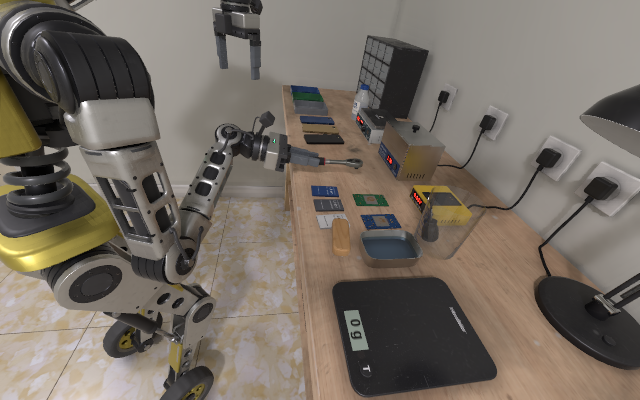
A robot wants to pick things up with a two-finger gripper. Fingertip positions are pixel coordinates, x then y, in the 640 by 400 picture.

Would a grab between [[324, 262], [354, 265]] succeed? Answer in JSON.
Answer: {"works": false, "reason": "slips"}

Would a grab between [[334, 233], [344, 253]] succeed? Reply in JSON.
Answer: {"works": false, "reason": "too_narrow"}

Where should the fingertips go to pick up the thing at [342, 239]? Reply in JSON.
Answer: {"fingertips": [[325, 240], [352, 244]]}

